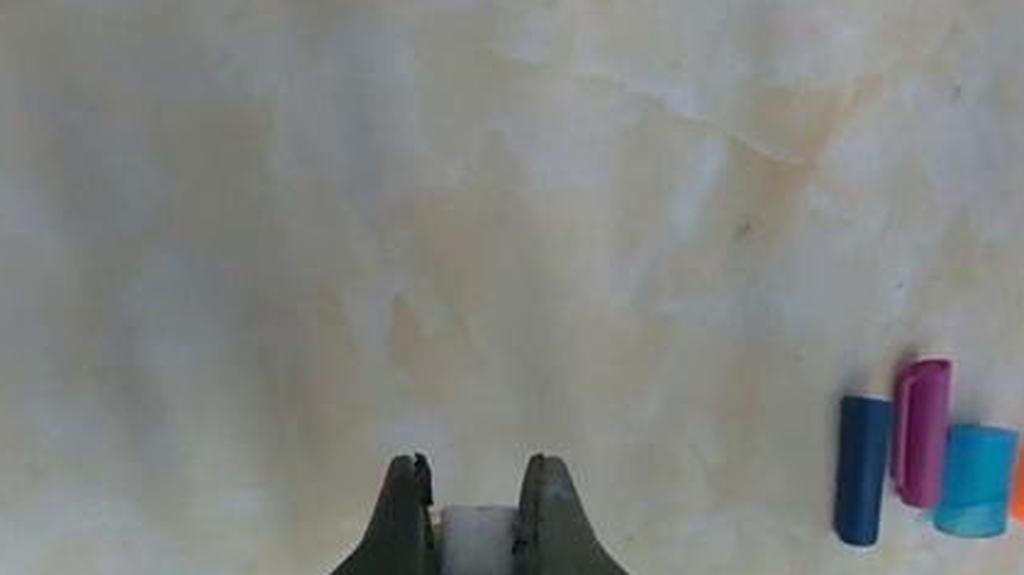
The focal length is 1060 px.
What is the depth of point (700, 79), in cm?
23.2
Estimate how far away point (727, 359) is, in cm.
25.4
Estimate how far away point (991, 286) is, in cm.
31.1
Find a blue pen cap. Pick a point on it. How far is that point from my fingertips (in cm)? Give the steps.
Where the fingertips would meet: at (490, 483), depth ≈ 14.9 cm
Blue pen cap: at (971, 510), depth ≈ 30.8 cm
Ahead = object depth - fingertip depth = 30.8 - 14.9 = 15.9 cm
Right of the fingertips ≈ 14.1 cm
Down from the fingertips ≈ 2.9 cm
Total distance = sqrt(ahead^2 + right^2 + down^2) = sqrt(15.9^2 + 14.1^2 + 2.9^2) = 21.4 cm
